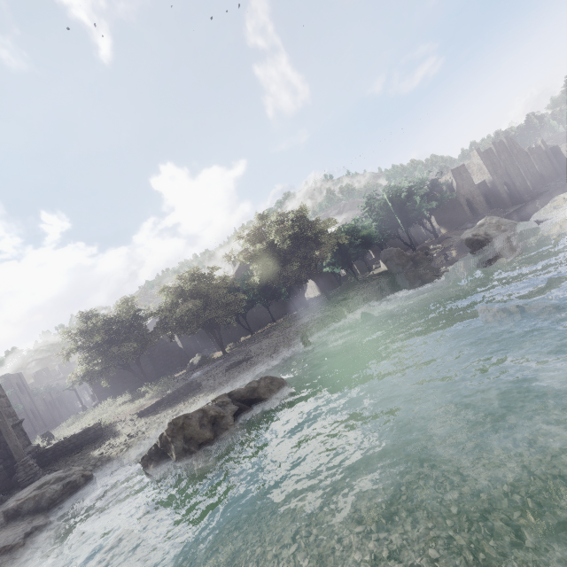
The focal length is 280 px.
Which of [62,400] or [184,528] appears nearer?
[184,528]

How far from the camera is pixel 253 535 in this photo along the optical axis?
6297 mm

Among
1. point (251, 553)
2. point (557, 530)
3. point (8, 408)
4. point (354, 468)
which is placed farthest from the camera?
point (8, 408)

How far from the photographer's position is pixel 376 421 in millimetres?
8820

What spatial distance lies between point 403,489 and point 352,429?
295 cm

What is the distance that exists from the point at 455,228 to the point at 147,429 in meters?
55.7

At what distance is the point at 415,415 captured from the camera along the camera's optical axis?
8.24 meters

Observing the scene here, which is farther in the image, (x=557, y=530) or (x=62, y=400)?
(x=62, y=400)

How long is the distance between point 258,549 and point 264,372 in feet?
40.2

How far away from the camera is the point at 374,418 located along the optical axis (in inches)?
355

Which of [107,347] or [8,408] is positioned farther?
[107,347]

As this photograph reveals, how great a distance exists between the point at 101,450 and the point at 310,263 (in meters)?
22.3

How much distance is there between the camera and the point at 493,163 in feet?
182

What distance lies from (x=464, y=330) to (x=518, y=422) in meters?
6.98

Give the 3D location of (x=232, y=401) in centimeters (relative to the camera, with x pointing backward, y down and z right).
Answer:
(-1095, 457, -197)

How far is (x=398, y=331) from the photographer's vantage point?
53.8 feet

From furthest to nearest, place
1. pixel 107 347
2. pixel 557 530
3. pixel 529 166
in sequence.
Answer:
pixel 529 166 > pixel 107 347 > pixel 557 530

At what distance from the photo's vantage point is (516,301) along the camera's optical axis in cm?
1020

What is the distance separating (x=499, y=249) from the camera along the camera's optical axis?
22.8 m

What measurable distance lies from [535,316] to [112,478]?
59.5ft

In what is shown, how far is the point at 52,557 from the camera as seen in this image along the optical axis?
28.1 ft

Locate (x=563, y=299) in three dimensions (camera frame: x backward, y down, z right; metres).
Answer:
(-11.28, 0.65, 11.16)

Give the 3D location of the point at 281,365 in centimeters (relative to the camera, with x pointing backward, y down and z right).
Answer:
(-1838, 531, -14)
